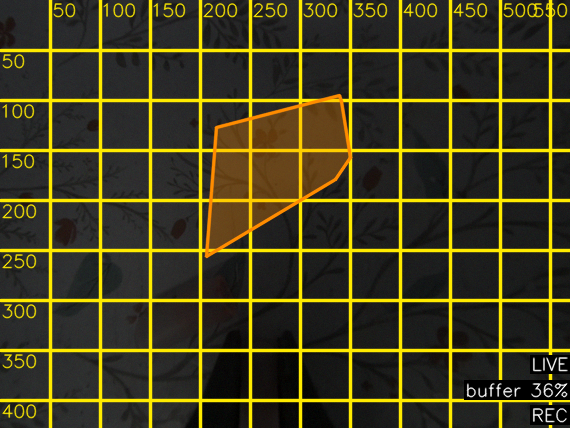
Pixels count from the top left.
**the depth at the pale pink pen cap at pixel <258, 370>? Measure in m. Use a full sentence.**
From the lens, the pale pink pen cap at pixel <258, 370> is about 0.088 m away.

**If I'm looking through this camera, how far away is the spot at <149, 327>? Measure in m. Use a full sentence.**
Judging by eye, the spot at <149, 327> is 0.092 m from the camera.

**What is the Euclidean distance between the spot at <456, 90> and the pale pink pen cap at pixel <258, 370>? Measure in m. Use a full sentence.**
As the crow flies, the spot at <456, 90> to the pale pink pen cap at pixel <258, 370> is 0.132 m.

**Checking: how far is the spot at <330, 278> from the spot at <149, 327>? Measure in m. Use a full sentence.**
Measured in 3D, the distance from the spot at <330, 278> to the spot at <149, 327> is 0.075 m.

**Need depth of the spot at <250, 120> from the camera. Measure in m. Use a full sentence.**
The camera is separated from the spot at <250, 120> by 0.104 m.

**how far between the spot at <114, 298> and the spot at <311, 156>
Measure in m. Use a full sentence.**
The segment joining the spot at <114, 298> and the spot at <311, 156> has a length of 0.102 m.

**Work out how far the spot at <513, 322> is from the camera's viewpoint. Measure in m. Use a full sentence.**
Relative to the camera, the spot at <513, 322> sits at a depth of 0.101 m.

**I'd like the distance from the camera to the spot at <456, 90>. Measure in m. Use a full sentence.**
The depth at the spot at <456, 90> is 0.107 m.

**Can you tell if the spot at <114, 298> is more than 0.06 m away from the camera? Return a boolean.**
True

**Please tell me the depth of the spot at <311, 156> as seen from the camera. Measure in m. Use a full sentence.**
The spot at <311, 156> is at a depth of 0.104 m.

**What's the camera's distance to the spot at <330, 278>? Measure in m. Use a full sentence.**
From the lens, the spot at <330, 278> is about 0.100 m away.

